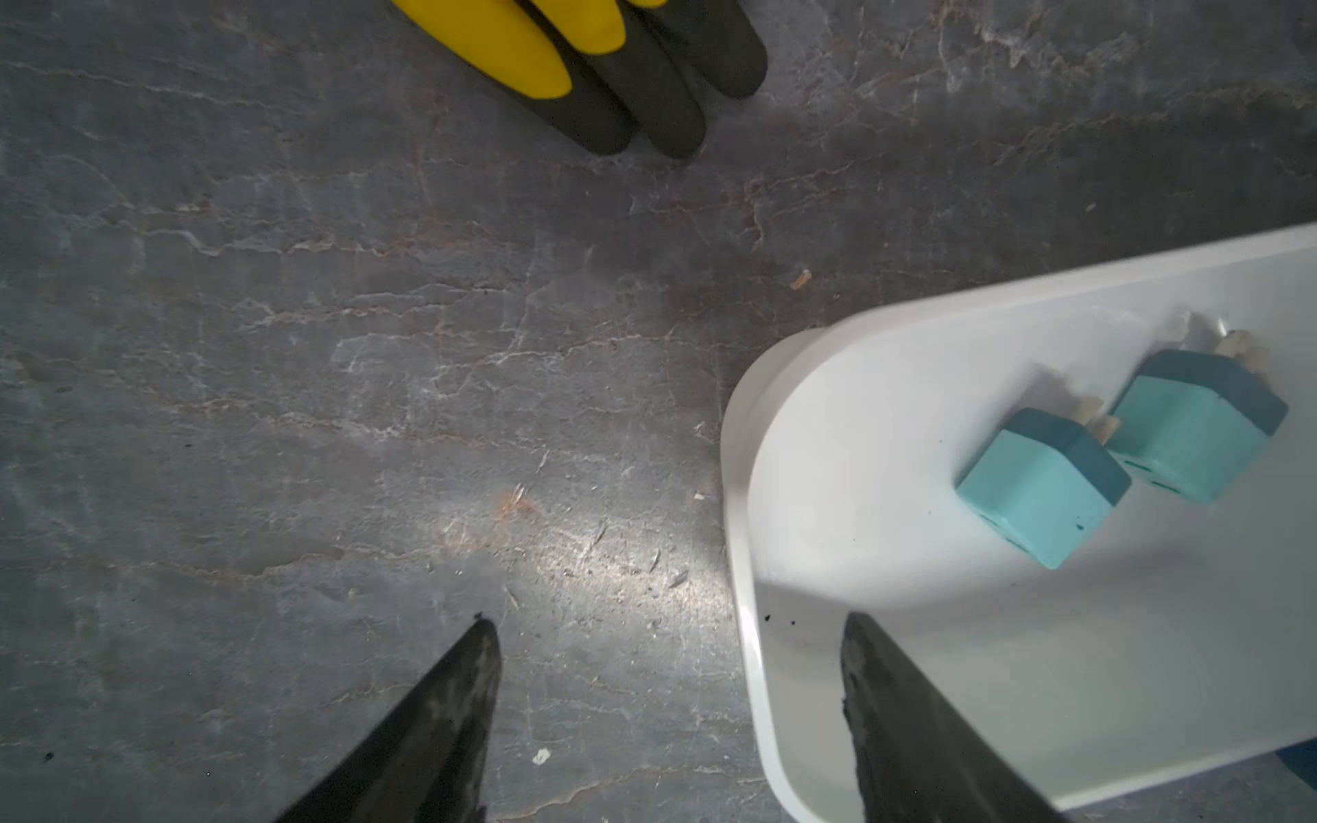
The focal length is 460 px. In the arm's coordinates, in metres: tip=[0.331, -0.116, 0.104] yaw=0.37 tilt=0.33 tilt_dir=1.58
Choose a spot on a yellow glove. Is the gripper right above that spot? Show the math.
Yellow glove: at (578, 55)
Where the gripper would land: (636, 498)
Gap right in the image ~ -0.017 m
Gap up in the image ~ 0.139 m
Image right, in the arm's axes = (cos(yaw), sin(yaw)) = (cos(0.37), sin(0.37)) = (0.932, 0.362)
Image up, in the arm's axes = (-sin(yaw), cos(yaw)) = (-0.362, 0.932)
Move = gap right * image right + gap up * image up = -0.017 * (0.932, 0.362) + 0.139 * (-0.362, 0.932) = (-0.066, 0.123) m
New position = tip + move = (0.331, -0.116) + (-0.066, 0.123) = (0.265, 0.007) m
Distance to move = sqrt((-0.066)**2 + 0.123**2) = 0.140 m
Lined up (within 0.02 m)? 0.140 >= 0.02, so no
